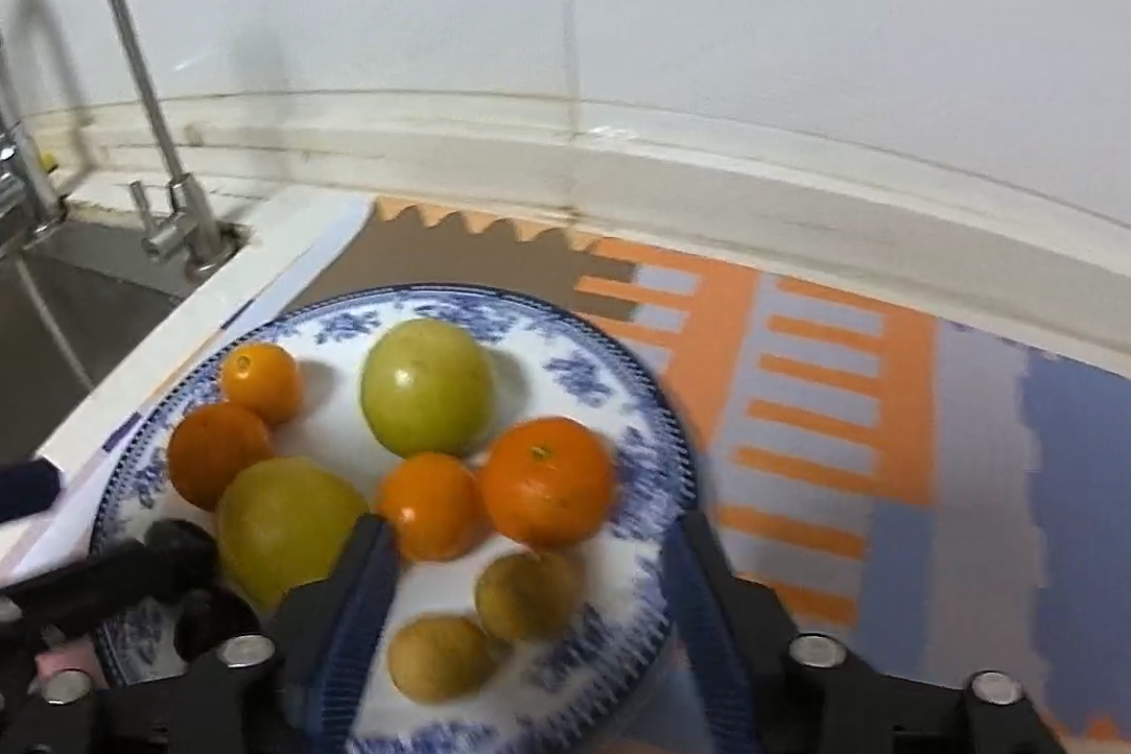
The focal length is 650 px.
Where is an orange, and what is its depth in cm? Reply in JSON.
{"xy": [546, 481], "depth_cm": 18.1}
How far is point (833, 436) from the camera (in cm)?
22.0
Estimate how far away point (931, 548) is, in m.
0.18
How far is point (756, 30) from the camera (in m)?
0.25
